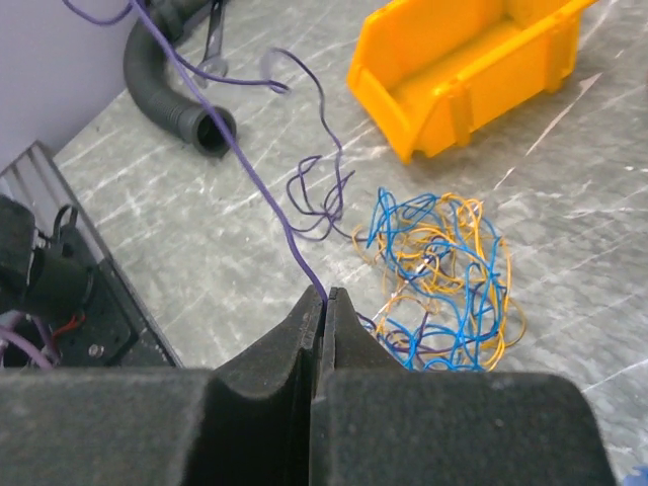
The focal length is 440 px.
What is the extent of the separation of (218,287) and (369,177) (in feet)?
0.57

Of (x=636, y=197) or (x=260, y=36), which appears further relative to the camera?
(x=260, y=36)

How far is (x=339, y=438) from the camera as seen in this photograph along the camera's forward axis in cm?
3.0

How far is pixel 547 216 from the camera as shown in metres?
0.33

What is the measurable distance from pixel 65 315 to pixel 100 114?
1.029 feet

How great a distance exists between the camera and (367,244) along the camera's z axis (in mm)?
374

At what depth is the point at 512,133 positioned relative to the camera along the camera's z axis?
36.9 cm

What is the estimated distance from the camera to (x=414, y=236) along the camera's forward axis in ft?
1.19

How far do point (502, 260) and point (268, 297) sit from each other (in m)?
0.20

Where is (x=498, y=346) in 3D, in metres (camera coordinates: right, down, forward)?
(0.122, 0.072, 0.300)

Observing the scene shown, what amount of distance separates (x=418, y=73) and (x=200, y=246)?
277 mm

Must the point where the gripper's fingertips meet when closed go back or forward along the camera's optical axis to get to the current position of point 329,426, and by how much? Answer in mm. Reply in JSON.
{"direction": "back", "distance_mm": 119}

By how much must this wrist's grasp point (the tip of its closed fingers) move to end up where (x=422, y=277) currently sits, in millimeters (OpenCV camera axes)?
(77, 10, 195)

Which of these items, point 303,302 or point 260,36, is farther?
point 260,36

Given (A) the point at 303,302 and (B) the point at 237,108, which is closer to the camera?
(A) the point at 303,302

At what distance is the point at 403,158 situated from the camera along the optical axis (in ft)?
1.18

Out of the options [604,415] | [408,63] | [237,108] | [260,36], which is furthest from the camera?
[260,36]

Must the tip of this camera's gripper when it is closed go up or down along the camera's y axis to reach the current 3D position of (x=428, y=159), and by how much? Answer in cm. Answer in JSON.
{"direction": "up", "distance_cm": 9.3}

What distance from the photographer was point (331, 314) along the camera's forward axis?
11.3cm

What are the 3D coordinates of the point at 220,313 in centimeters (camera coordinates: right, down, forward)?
(-9.3, 6.4, 40.2)

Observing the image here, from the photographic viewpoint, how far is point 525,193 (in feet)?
1.12

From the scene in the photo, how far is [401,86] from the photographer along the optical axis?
1.423ft

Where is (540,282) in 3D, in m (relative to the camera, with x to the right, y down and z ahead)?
(0.156, 0.029, 0.309)

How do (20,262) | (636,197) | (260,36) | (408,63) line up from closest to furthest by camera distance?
(636,197) → (20,262) → (408,63) → (260,36)

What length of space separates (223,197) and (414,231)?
0.685ft

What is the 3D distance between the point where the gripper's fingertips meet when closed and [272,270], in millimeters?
256

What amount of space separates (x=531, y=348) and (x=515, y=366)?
0.02 meters
